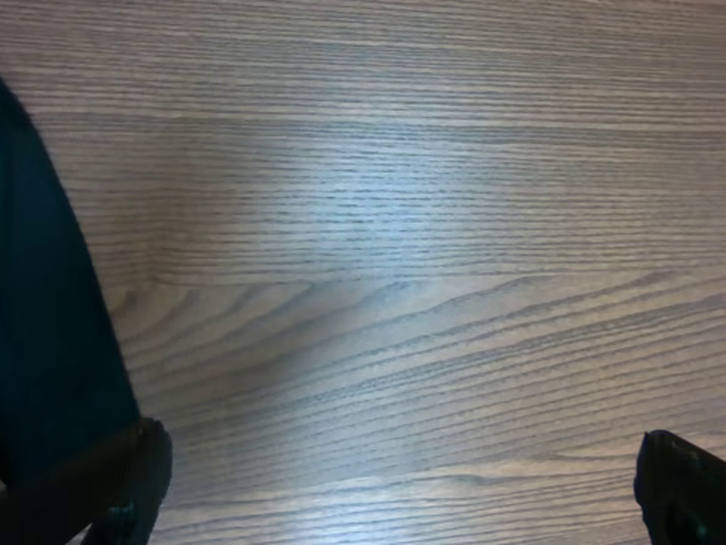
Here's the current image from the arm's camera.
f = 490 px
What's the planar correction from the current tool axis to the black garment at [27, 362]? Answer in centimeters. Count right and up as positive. (-18.4, -7.0)
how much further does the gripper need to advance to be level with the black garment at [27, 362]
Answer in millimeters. 122
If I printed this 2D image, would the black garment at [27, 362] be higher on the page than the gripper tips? yes
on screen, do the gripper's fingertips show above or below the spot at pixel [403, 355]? below
